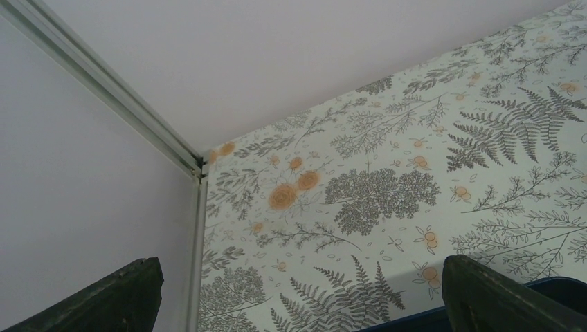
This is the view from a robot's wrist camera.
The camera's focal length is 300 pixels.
> Estimate the camera's range to pixel <263, 45>.
413 millimeters
> How far does pixel <493, 173> lie from the point of view of this shot?
311 millimeters
> How far away from the viewer does pixel <41, 191> sit?
286 millimeters
